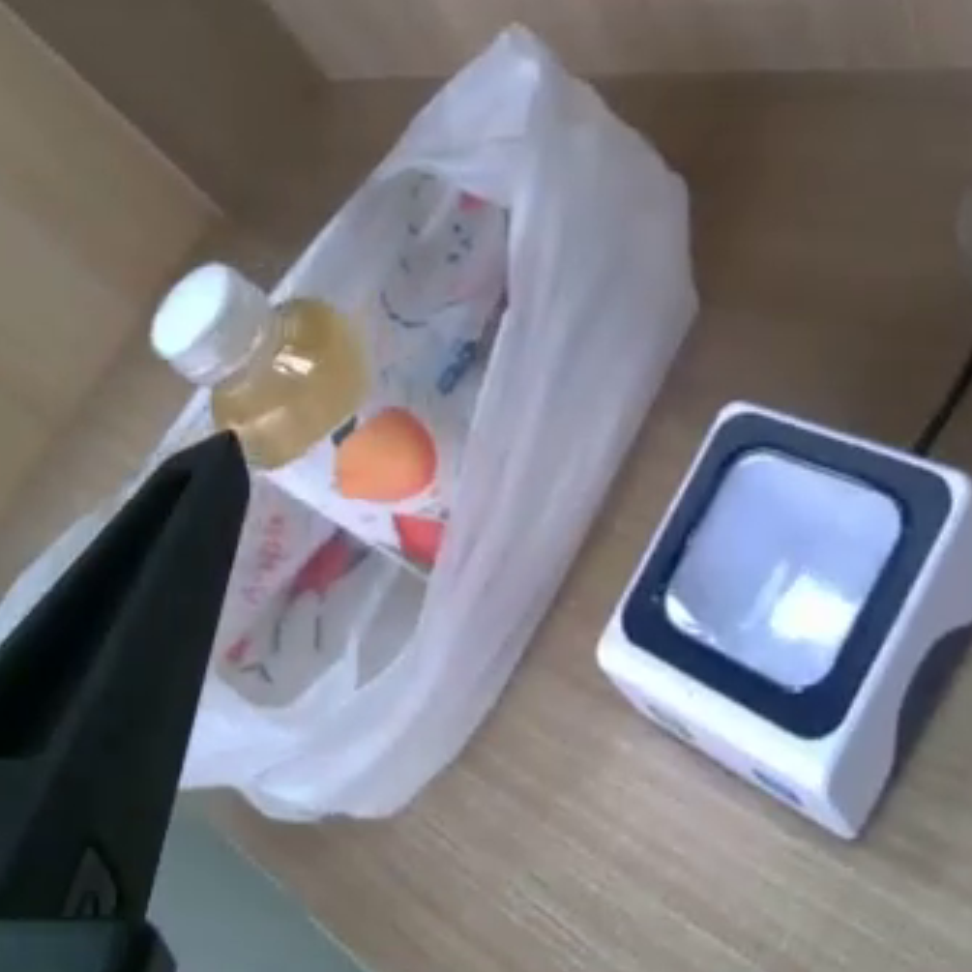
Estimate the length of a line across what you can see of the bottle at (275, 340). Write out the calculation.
Actual size: about 5.2 cm
Edges: (212, 394), (320, 303)
Size in pixels = sqrt((320 - 212)^2 + (394 - 303)^2) = 141 px
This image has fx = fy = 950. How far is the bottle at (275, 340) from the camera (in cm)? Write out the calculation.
Distance = focal length * actual size / size in pixels = 950 * 5.2 / 141 = 35.0 cm
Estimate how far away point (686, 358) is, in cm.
45.2
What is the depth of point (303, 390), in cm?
33.5
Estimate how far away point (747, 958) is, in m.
0.31
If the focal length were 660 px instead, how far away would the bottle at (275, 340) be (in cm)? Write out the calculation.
Distance = focal length * actual size / size in pixels = 660 * 5.2 / 141 = 24.3 cm
